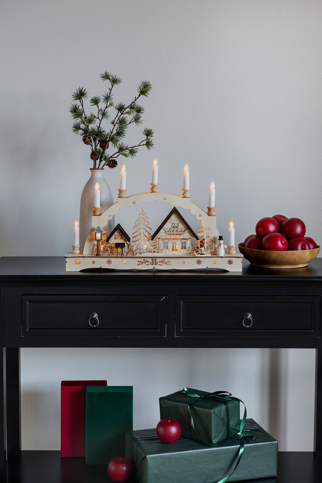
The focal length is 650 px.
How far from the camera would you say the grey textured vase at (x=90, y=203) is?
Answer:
Estimated at 1.745 m.
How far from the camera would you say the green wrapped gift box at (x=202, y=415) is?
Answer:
Estimated at 1.634 m.
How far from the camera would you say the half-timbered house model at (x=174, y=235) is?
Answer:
Estimated at 1.646 m.
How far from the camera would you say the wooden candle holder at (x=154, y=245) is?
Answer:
Estimated at 1.642 m.
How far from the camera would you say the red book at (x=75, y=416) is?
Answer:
Estimated at 1.768 m.
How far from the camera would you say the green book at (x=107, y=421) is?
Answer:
Estimated at 1.732 m.
